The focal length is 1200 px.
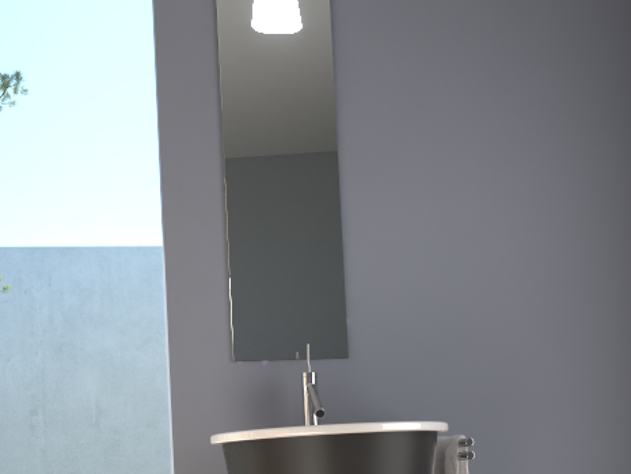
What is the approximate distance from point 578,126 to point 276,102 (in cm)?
101

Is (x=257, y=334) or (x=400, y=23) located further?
(x=400, y=23)

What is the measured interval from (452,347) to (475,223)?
41 centimetres

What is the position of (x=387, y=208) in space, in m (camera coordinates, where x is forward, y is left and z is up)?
(3.86, -0.23, 0.09)

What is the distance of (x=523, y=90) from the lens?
402 cm

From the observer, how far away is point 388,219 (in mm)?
3852

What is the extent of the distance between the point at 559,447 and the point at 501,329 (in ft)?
1.41

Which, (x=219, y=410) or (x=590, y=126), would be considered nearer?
(x=219, y=410)

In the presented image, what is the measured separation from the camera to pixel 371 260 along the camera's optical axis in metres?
3.81

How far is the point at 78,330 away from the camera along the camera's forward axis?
3738 millimetres

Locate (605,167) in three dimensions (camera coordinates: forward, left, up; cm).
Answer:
(401, -97, 24)

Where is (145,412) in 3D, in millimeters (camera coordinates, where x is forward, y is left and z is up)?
(3719, 516, -536)

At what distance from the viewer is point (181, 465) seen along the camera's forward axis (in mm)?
3589

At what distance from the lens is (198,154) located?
3.79m

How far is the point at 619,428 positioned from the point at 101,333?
168cm

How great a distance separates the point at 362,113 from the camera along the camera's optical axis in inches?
154

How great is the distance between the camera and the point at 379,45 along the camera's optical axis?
13.0 feet

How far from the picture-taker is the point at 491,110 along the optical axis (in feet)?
13.1

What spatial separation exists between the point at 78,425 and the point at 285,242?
83 centimetres

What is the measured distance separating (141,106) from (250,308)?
0.73m
